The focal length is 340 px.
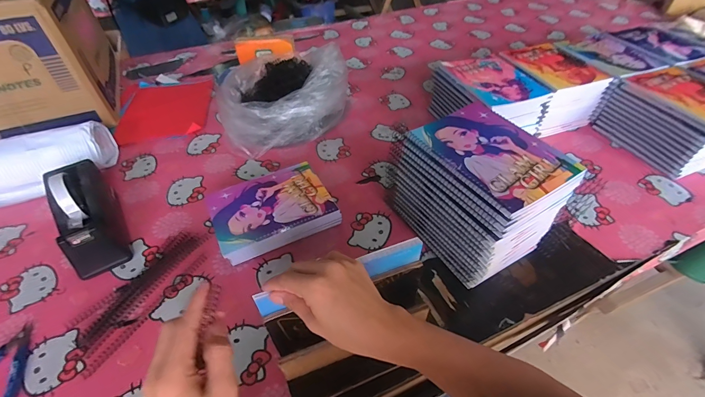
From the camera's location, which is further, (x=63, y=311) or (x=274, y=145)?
(x=274, y=145)

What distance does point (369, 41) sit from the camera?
47.20 inches

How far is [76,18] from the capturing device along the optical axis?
831 mm

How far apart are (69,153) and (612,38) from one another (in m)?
1.30

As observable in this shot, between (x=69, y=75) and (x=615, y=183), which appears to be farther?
(x=69, y=75)

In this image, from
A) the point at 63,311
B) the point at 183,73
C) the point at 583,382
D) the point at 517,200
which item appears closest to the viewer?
the point at 517,200

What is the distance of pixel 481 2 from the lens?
1471 millimetres

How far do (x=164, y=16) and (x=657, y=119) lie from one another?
1952 millimetres

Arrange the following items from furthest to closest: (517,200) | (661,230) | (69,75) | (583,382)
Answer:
(583,382)
(69,75)
(661,230)
(517,200)

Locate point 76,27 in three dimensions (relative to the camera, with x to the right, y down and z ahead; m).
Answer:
(-0.664, -0.411, 0.809)

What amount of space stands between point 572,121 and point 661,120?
156mm

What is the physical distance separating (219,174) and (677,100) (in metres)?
0.95

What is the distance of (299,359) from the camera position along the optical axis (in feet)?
1.29

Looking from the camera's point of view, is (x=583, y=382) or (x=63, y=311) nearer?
(x=63, y=311)

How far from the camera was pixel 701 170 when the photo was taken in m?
0.71

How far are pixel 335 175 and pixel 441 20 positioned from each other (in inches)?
40.00

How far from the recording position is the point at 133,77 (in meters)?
1.06

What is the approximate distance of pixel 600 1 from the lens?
150.2 centimetres

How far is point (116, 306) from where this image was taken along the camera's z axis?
51.6 cm

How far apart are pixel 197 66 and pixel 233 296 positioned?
2.906 ft

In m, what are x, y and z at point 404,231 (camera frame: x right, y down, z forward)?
(0.093, 0.058, 0.599)

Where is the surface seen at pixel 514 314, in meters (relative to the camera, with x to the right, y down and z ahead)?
(0.238, 0.170, 0.493)

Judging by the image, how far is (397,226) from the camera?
610 millimetres
